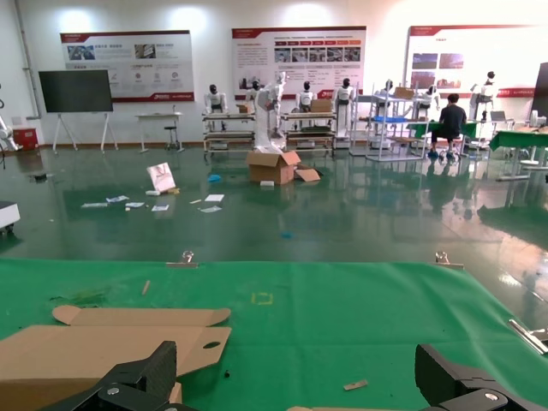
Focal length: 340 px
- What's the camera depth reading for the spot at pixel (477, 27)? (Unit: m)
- about 6.55 m
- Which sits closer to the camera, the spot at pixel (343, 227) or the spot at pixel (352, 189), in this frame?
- the spot at pixel (343, 227)
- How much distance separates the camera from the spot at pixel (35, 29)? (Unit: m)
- about 6.77 m
